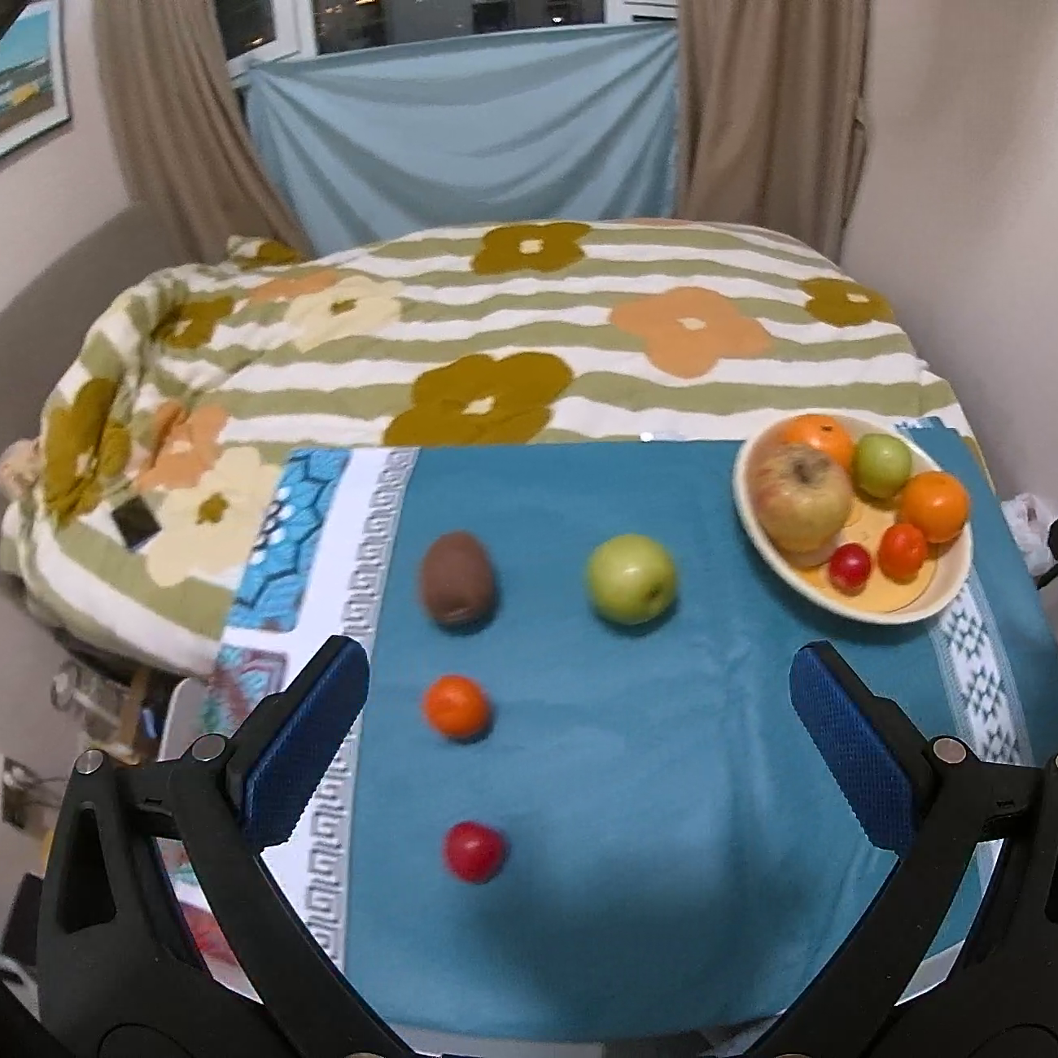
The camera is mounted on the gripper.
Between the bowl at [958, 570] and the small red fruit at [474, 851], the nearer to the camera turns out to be the small red fruit.
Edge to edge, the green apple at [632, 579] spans 53 mm.
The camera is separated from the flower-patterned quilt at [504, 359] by 791 mm.
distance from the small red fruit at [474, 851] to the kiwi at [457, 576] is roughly 162 mm
